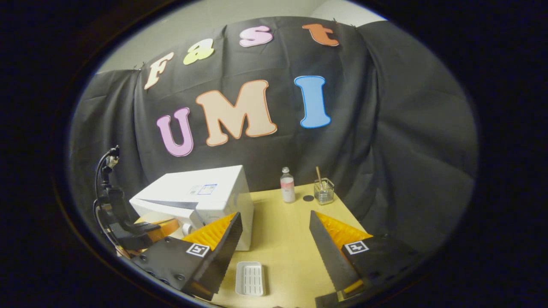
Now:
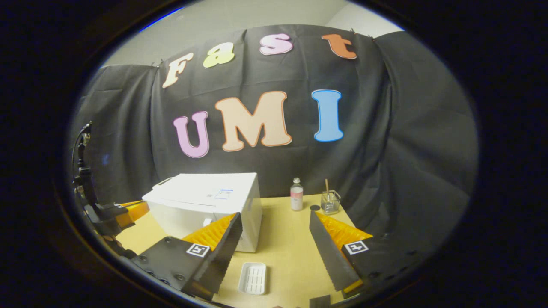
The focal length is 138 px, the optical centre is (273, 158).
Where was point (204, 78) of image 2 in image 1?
[184, 75]
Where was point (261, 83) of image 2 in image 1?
[241, 74]
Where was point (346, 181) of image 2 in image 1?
[338, 167]
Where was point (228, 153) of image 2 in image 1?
[212, 148]
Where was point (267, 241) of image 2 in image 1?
[261, 237]
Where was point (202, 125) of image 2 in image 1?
[184, 122]
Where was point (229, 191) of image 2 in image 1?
[213, 186]
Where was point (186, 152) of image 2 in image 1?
[172, 151]
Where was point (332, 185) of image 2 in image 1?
[324, 172]
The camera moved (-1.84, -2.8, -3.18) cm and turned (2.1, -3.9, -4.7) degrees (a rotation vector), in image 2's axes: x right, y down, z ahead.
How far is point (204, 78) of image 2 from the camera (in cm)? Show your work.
Match in image 1: (184, 75)
Lens distortion: too large to triangulate
Depth ≈ 59.4 cm
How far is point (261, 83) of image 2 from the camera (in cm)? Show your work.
Match in image 1: (241, 74)
Lens distortion: too large to triangulate
Depth ≈ 58.9 cm
